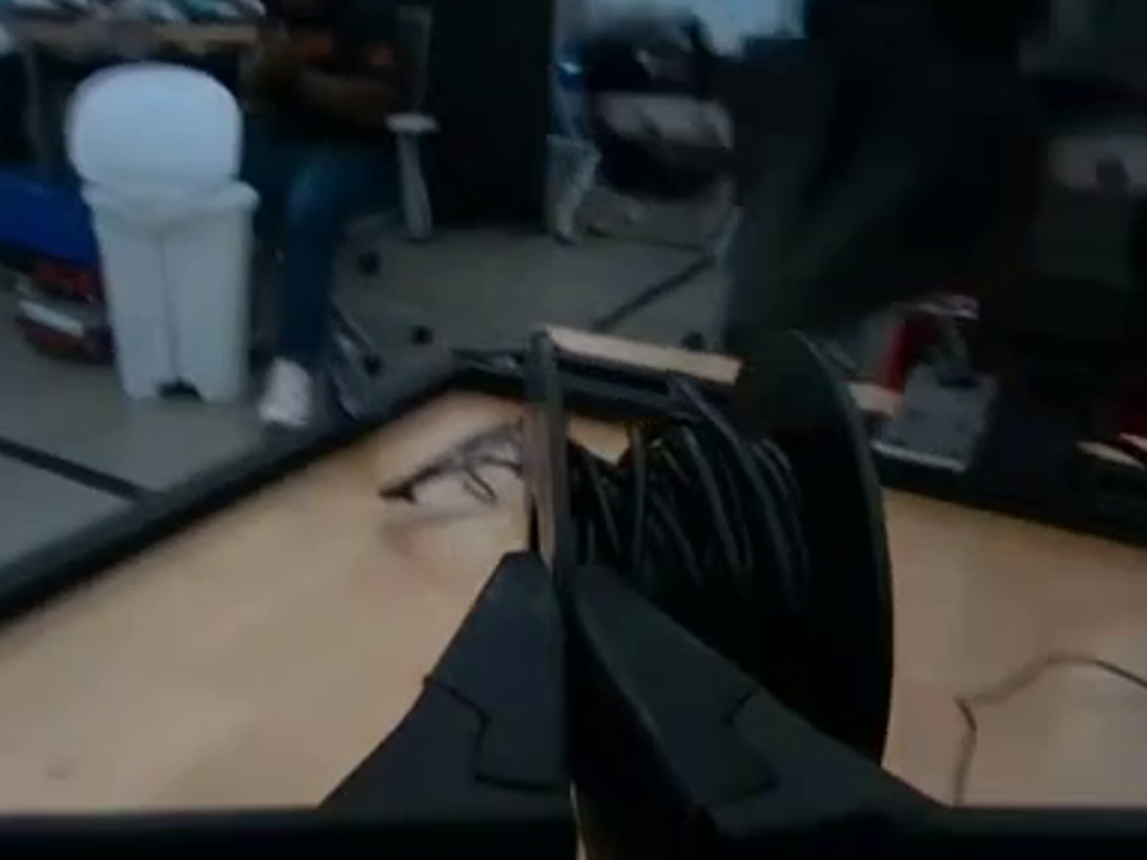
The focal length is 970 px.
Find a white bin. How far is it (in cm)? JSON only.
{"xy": [171, 240], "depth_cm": 261.6}
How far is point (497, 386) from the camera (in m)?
0.677
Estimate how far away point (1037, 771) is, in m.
0.348
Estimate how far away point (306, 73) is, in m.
2.692
